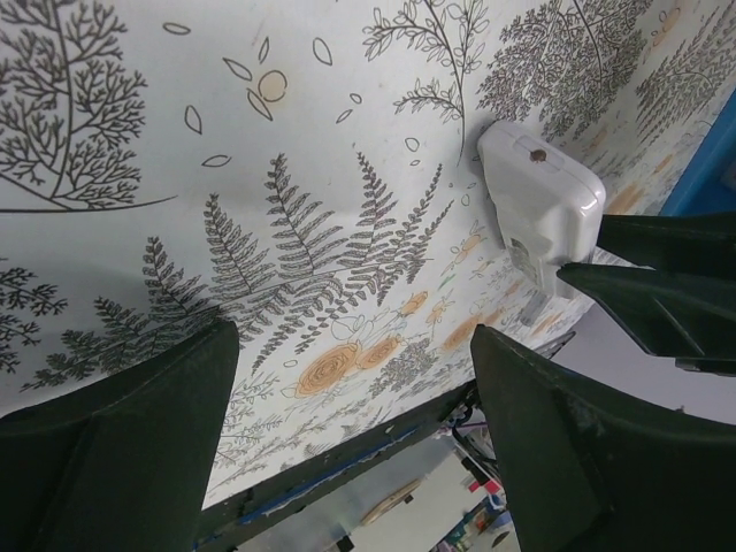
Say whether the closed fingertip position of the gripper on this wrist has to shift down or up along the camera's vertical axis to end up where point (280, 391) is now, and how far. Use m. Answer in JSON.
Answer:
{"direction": "down", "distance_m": 0.035}

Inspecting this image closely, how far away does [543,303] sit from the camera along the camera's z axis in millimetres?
459

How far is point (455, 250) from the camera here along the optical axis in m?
0.228

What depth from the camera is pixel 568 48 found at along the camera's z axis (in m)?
0.165

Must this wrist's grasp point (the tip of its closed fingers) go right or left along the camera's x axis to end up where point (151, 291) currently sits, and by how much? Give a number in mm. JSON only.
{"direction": "left", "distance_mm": 54}

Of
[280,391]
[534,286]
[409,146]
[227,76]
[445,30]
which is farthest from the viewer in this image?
[534,286]

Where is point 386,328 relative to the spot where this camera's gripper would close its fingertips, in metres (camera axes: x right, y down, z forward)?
(0.016, 0.008, 0.094)

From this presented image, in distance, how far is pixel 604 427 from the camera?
0.071 meters

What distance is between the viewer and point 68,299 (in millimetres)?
106

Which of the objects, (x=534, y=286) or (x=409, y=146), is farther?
(x=534, y=286)

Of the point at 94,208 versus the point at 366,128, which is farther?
the point at 366,128

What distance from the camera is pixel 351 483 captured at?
0.491 meters

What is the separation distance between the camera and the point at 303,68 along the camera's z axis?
4.02 inches

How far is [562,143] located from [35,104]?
21.4 cm

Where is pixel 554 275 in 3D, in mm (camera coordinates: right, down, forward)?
(88, -2, 202)

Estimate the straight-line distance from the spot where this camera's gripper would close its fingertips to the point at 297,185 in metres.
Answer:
0.052

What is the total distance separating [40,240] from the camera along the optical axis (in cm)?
9.2

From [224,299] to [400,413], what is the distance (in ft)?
0.968

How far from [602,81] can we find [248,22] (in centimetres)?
17.6

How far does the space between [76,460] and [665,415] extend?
0.310 ft

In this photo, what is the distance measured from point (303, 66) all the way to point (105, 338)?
0.088 m

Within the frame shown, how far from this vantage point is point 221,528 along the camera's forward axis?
31.4 centimetres

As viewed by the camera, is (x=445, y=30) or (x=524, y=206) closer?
(x=445, y=30)

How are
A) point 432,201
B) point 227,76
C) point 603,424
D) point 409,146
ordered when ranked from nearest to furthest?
point 603,424, point 227,76, point 409,146, point 432,201

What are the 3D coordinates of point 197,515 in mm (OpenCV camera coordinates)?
(-42, 61, 116)

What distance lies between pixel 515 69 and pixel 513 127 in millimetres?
19

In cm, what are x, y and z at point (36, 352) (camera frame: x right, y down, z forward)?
(-8.0, 1.8, 11.0)
